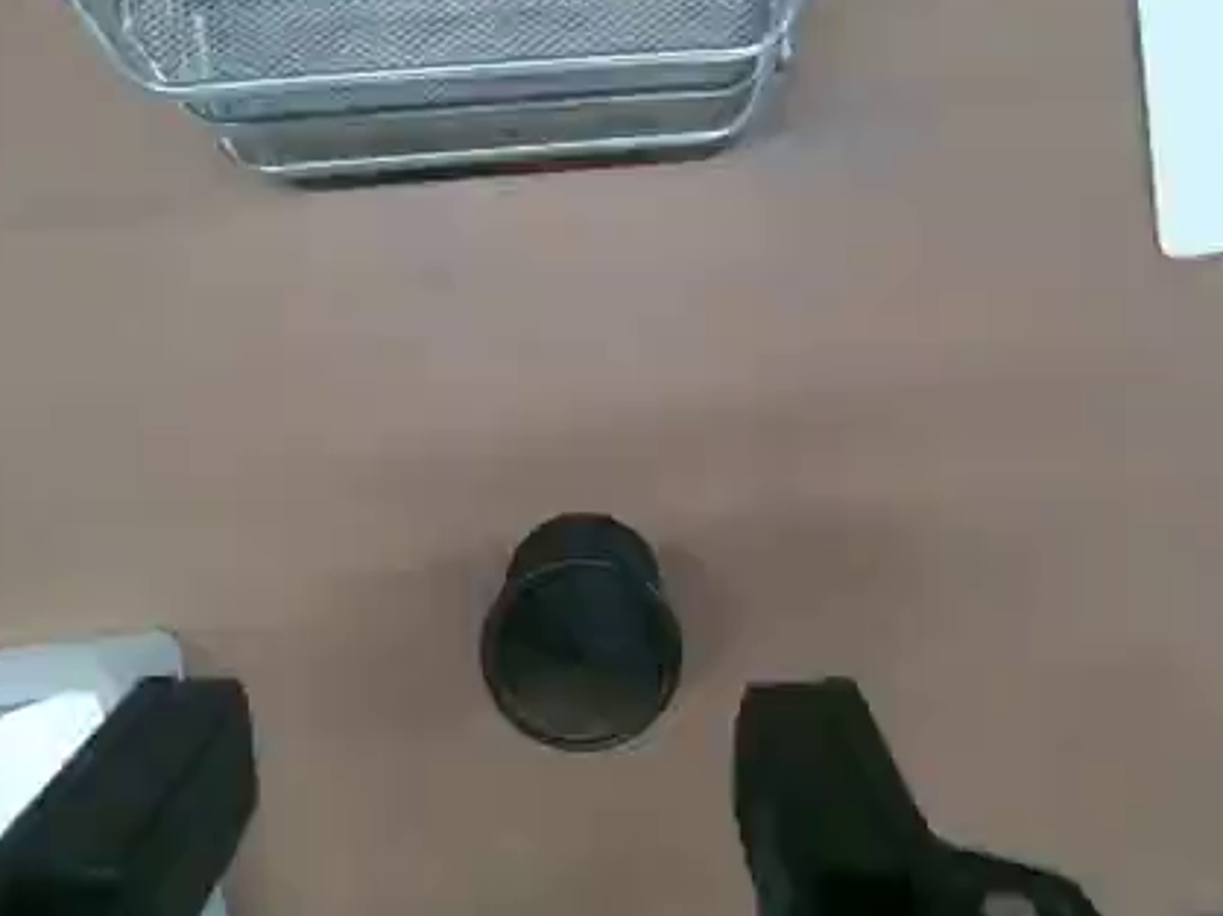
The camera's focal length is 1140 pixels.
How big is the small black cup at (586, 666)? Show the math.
Physical span ~ 11.5 cm
Edge pixels: (538, 527), (614, 745)
Span in pixels = sqrt((614 - 538)**2 + (745 - 527)**2) = 231 px
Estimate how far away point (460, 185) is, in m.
0.576
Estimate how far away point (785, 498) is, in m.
0.589
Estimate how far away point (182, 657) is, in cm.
60.2
